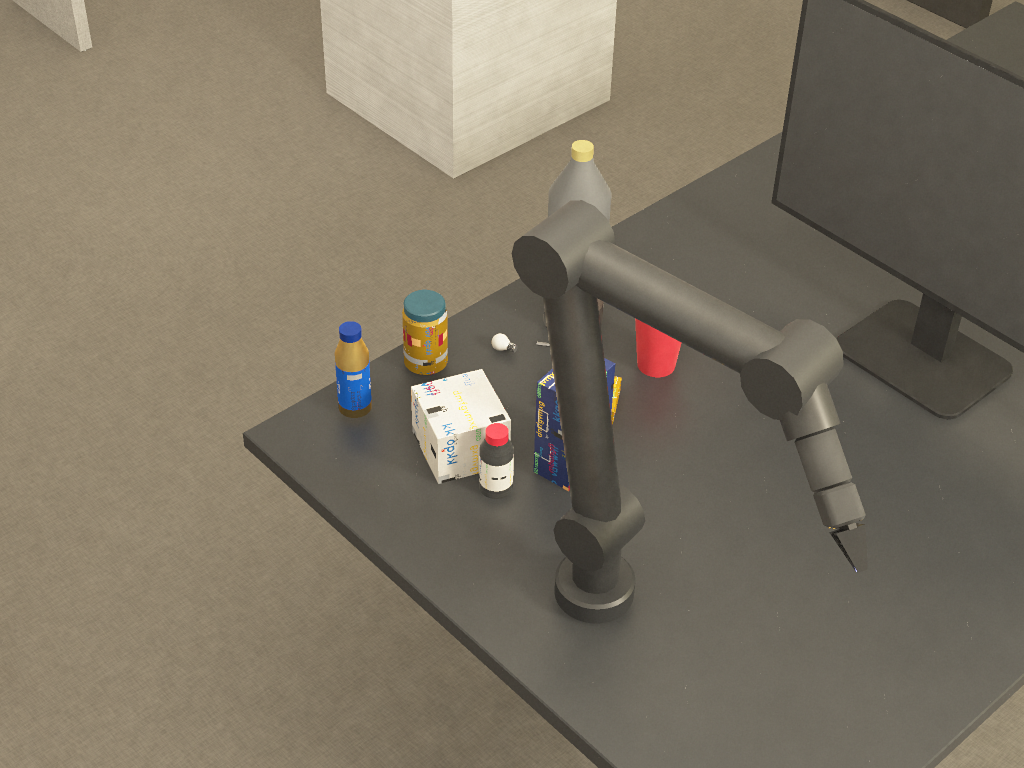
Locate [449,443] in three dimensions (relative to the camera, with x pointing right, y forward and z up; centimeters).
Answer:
(-8.2, 211.7, -7.8)

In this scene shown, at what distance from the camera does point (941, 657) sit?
1962mm

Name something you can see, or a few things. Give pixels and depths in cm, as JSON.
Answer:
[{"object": "bulb", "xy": [503, 343], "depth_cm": 234.6}, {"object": "monitor", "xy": [912, 192], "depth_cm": 222.6}]

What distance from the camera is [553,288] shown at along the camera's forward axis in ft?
5.559

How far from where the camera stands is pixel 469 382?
2.184m

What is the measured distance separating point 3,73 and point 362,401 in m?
2.359

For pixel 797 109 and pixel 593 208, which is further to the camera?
pixel 797 109

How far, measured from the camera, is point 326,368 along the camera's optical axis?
3341 mm

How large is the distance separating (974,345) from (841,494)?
0.826 m

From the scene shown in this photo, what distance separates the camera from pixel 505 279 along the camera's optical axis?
356.8cm

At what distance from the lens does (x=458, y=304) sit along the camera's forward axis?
3501mm

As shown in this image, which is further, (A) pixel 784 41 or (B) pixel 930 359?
(A) pixel 784 41

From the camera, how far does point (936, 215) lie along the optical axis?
87.08 inches

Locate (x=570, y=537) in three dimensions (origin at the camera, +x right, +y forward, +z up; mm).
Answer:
(70, 1918, -183)

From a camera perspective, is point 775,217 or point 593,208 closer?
point 593,208

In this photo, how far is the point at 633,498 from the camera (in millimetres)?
1930

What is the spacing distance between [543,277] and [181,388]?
5.731 feet

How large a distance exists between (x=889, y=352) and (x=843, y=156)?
297mm
